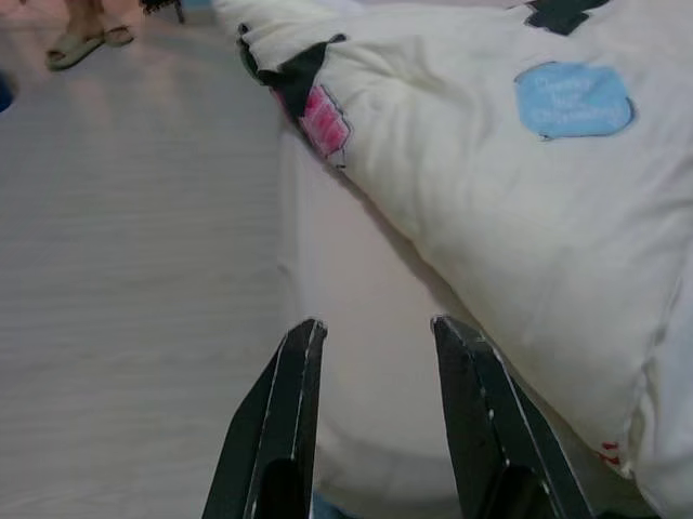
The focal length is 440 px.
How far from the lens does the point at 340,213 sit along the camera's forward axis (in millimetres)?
395

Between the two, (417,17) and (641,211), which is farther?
(417,17)

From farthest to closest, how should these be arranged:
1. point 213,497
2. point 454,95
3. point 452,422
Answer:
point 454,95, point 452,422, point 213,497

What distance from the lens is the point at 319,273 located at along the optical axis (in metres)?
0.360

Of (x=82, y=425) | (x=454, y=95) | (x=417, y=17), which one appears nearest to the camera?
(x=454, y=95)

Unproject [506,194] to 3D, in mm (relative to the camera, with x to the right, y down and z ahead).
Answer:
(94, -40, 272)

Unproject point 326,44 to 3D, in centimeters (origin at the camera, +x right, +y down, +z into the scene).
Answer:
(-2.4, -20.4, 42.1)

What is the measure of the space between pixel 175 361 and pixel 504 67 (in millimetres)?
753

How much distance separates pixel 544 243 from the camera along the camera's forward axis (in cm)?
25.0

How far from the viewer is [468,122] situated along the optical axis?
312 mm

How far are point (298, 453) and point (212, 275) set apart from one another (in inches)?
36.95

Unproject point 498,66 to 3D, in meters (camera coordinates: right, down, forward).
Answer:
(0.113, -0.150, 0.344)

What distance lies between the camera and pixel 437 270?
12.59 inches

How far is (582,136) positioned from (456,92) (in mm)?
95

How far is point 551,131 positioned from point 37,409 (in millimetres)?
935

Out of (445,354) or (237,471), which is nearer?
(237,471)

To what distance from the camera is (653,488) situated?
8.43 inches

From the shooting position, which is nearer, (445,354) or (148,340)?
(445,354)

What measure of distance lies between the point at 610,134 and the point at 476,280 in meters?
0.132

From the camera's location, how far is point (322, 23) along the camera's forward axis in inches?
17.81

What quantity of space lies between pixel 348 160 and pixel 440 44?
0.398 feet

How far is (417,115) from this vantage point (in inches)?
13.25

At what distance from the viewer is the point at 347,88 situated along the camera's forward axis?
15.55 inches
